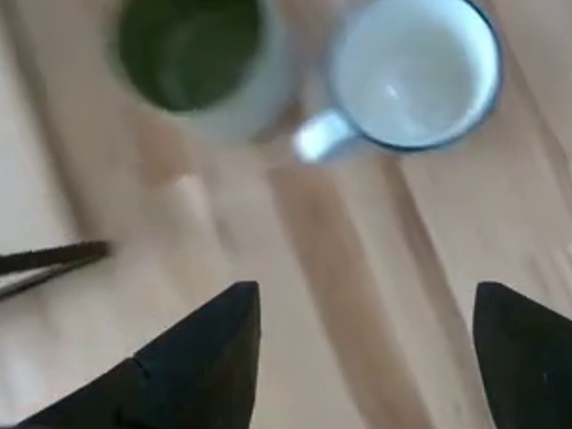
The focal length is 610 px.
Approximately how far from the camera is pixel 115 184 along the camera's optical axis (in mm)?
437

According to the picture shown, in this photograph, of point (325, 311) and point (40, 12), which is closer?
point (325, 311)

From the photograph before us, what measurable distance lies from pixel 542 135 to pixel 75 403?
379mm

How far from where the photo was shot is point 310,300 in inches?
16.14

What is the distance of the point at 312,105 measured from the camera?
1.355 ft

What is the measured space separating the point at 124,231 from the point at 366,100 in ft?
0.69

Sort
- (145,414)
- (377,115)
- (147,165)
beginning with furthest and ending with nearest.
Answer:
1. (147,165)
2. (377,115)
3. (145,414)

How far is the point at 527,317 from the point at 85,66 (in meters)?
0.42

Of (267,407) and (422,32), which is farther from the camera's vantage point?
(267,407)

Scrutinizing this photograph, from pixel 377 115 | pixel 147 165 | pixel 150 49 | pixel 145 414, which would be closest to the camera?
pixel 145 414

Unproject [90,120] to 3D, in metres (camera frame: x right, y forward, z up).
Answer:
(-0.139, 0.441, 0.067)

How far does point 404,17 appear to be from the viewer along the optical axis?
304mm

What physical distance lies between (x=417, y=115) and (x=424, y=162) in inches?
3.64

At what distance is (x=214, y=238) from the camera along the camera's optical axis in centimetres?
42.3

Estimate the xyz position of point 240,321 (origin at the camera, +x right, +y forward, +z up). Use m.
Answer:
(-0.006, 0.087, -0.015)

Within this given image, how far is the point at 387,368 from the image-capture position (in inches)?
15.74

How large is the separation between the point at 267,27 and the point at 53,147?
0.548 ft

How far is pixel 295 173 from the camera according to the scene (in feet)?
1.36

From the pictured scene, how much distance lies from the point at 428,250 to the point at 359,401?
111 mm

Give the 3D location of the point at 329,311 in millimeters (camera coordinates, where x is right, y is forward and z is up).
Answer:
(29, 408, -65)

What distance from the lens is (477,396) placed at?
1.277ft

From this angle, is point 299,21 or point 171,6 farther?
point 299,21

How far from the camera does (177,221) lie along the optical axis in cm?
42.8
